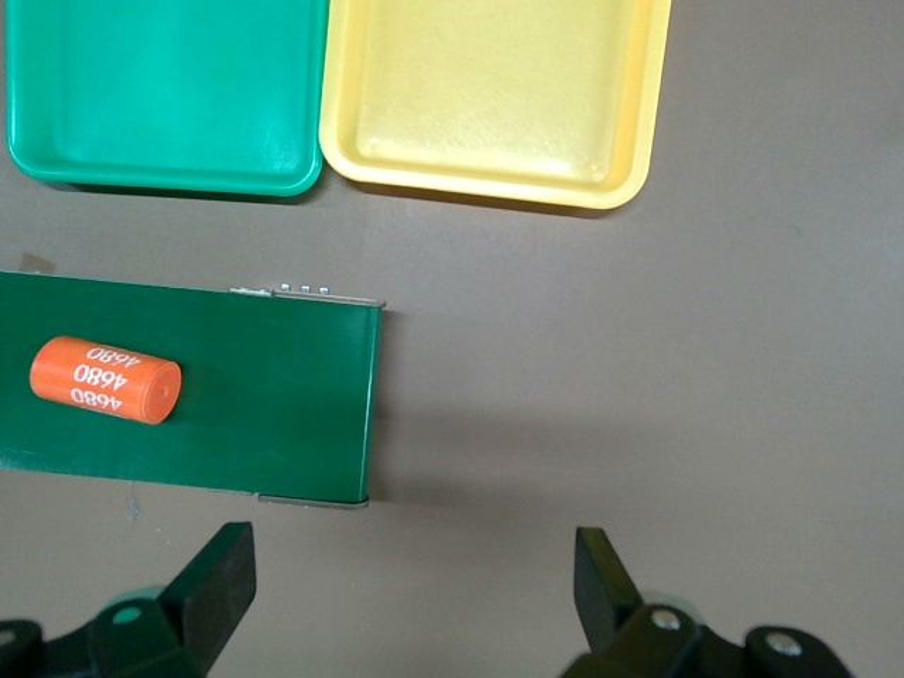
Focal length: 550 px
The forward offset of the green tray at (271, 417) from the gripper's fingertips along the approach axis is 0.246 m.
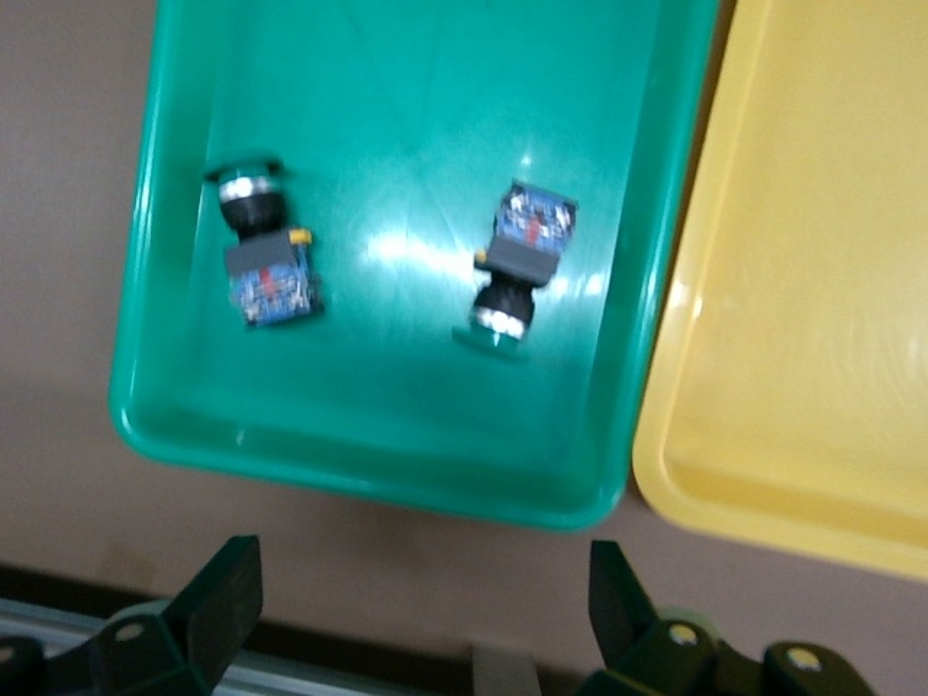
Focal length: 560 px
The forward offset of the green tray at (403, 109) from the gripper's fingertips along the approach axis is 0.137 m.
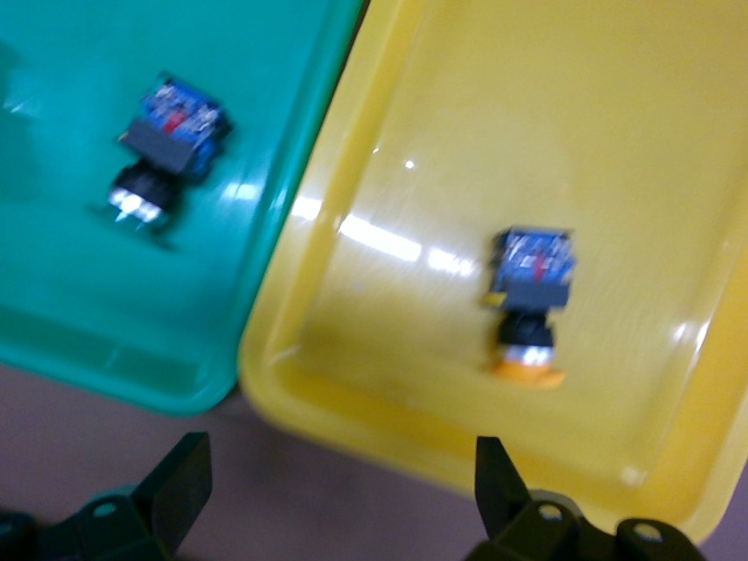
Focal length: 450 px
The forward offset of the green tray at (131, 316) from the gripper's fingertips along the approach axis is 0.085 m.
